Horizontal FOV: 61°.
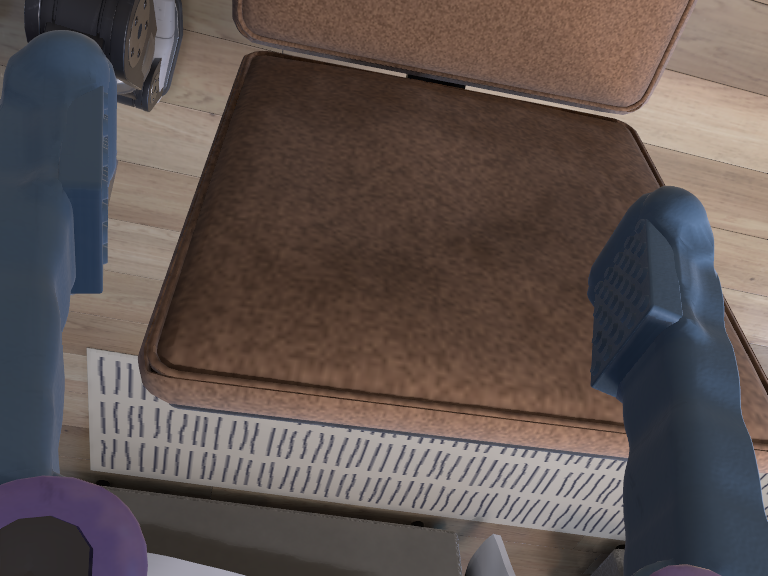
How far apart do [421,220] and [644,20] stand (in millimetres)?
362

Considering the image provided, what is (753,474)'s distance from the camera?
0.086 m

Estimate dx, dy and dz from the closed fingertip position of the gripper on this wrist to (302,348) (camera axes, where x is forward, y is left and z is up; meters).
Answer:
(0.259, 0.048, -0.059)

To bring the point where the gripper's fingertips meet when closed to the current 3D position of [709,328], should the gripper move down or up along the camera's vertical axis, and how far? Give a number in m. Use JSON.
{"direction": "down", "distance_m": 0.030}

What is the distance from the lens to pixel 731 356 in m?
0.104

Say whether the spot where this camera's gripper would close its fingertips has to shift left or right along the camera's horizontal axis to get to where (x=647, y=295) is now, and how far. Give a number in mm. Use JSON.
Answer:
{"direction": "right", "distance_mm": 45}

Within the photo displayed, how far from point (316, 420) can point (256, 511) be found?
1618mm

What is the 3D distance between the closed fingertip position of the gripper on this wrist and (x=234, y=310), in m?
0.287

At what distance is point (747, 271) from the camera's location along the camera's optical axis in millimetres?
1468

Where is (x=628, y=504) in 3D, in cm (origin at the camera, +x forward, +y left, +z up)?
(9.6, -3.6, -3.2)

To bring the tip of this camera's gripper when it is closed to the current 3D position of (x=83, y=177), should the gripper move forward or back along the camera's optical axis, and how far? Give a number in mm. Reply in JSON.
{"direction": "back", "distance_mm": 43}

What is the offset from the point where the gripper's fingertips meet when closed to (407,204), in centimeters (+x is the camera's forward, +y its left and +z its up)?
(38.7, -1.9, 4.3)

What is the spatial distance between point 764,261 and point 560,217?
1142 mm

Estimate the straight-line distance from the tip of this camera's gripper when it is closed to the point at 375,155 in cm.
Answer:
43.2

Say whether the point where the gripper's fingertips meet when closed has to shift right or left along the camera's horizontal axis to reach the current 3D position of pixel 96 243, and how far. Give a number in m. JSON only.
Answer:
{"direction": "left", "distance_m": 0.042}

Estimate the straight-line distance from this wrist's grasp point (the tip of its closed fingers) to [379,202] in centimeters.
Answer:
38.5

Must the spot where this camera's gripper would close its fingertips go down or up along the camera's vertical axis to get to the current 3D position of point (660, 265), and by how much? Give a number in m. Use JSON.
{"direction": "down", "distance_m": 0.019}

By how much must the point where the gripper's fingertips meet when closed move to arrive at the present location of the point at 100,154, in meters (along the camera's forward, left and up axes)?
(-0.038, 0.041, -0.004)

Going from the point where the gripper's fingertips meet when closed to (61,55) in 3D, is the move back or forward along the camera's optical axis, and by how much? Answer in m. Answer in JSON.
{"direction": "back", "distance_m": 0.028}

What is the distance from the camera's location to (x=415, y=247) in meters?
0.486
